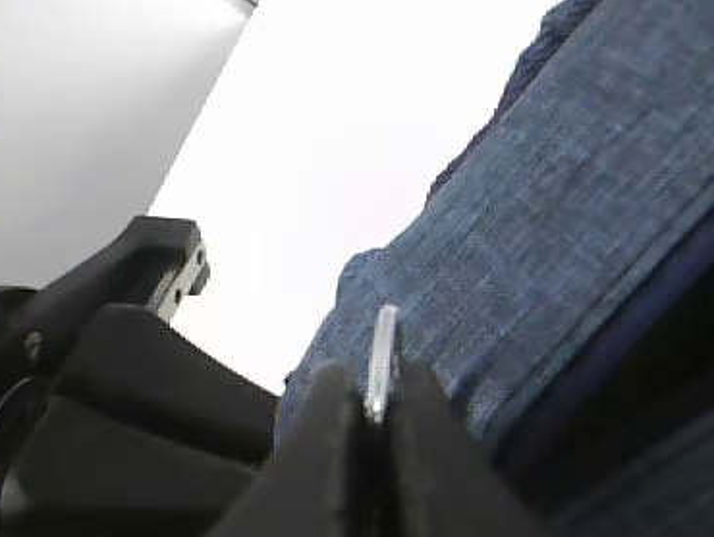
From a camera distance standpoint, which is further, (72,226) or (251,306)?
(72,226)

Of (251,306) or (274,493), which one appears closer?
(274,493)

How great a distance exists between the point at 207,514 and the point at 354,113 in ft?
1.471

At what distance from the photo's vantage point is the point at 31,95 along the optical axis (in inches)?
29.85

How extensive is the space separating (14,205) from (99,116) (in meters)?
0.112

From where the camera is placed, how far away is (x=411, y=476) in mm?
90

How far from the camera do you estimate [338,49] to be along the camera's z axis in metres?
0.643

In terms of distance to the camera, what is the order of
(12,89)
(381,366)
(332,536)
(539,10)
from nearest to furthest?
(332,536) → (381,366) → (539,10) → (12,89)

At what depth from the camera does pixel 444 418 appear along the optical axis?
0.101 meters

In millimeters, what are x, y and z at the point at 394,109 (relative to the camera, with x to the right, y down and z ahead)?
(23, -96, 569)

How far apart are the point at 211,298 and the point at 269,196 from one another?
0.079 m

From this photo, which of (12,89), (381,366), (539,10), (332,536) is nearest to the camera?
(332,536)

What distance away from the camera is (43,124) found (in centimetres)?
77.7

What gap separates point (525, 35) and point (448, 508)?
1.496 ft

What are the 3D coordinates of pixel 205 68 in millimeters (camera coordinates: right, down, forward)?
(-126, -166, 785)

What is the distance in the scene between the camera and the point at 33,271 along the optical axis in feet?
2.837

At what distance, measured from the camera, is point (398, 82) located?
0.578m

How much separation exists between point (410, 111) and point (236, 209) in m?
0.163

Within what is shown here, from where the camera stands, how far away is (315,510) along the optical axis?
3.31 inches

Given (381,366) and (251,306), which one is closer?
(381,366)

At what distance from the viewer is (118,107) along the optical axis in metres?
0.784

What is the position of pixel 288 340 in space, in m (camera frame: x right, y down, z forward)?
(-0.040, 0.043, 0.561)

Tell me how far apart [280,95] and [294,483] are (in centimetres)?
60.6
